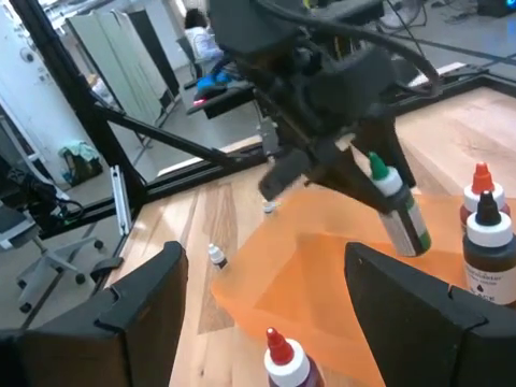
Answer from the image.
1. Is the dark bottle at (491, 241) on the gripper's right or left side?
right
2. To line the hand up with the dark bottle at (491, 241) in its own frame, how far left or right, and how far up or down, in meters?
right 0.178, down 0.064
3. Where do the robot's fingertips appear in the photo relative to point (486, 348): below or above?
above
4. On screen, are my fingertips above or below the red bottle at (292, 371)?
above
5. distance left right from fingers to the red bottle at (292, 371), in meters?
right 0.026
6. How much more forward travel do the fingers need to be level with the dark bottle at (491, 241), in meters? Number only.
0.129
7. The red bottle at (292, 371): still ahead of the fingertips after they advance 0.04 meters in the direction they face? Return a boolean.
true
